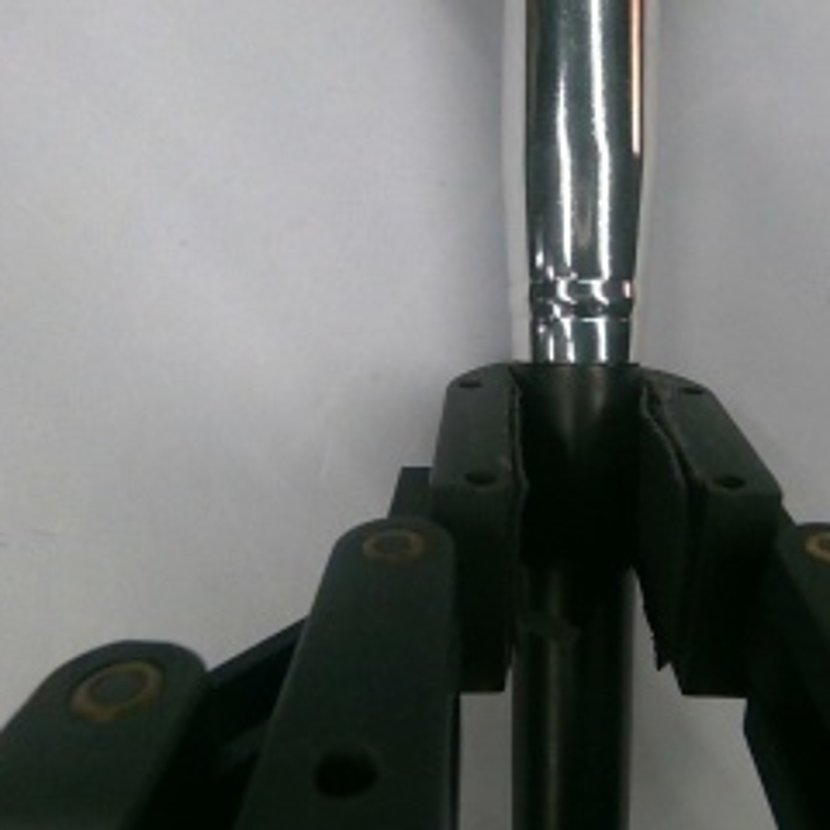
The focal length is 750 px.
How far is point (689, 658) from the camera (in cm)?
7.7
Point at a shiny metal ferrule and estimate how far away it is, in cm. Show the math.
Location: (579, 70)
Endpoints: (506, 181), (641, 181)
Size in the image = 641 − 506 = 135 px
True size ≈ 1.5 cm
Depth = focal length × true size ÷ size in the image = 750 × 1.5 ÷ 135 = 8.3 cm
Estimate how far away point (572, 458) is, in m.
0.09
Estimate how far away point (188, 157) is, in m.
0.10
